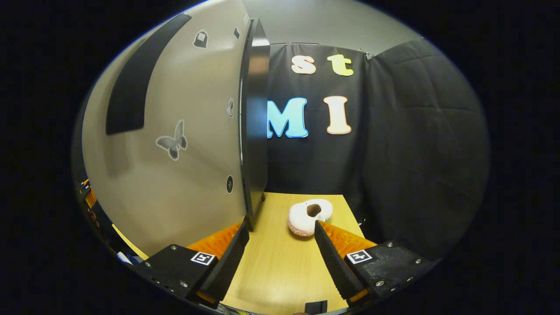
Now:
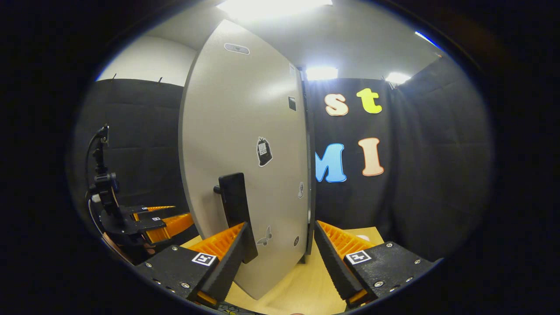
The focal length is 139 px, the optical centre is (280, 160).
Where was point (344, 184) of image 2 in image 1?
[305, 141]
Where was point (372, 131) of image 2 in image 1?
[340, 91]
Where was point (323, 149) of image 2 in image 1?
[284, 103]
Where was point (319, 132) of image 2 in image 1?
[281, 87]
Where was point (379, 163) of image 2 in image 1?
[346, 121]
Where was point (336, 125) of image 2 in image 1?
[301, 82]
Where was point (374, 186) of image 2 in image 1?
[340, 145]
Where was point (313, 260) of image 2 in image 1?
[262, 227]
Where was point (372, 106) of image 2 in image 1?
[343, 69]
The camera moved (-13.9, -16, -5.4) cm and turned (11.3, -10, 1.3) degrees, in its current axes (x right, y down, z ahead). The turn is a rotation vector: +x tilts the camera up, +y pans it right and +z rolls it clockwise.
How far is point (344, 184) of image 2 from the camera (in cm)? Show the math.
In image 1: (305, 141)
Lens distortion: too large to triangulate
Estimated depth ~ 85.9 cm
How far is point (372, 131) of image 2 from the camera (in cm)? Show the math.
In image 1: (340, 91)
Lens distortion: too large to triangulate
Estimated depth ~ 85.2 cm
